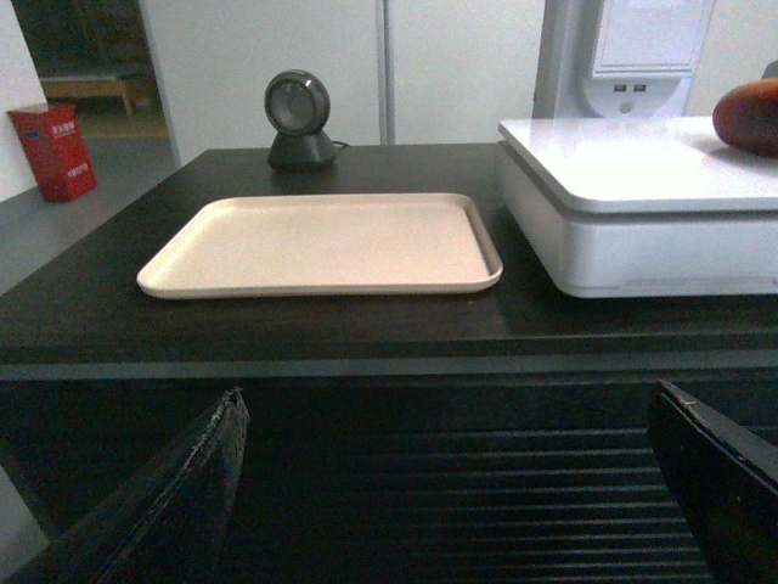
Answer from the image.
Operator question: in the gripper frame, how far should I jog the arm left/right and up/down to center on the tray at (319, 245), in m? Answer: 0.087 m left and 0.127 m down.
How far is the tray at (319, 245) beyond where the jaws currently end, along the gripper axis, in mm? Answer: Around 370 mm.
